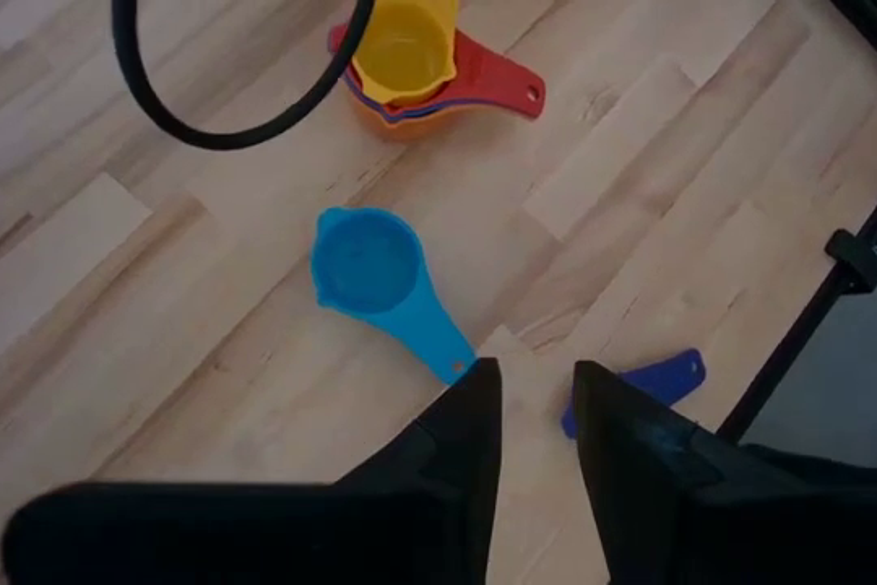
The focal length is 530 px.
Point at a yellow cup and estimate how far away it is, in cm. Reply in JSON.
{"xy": [405, 54], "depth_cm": 34.9}
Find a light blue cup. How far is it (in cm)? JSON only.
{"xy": [372, 283], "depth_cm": 36.0}
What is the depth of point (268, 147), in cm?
37.5
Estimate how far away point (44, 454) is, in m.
0.337
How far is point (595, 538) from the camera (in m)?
0.408
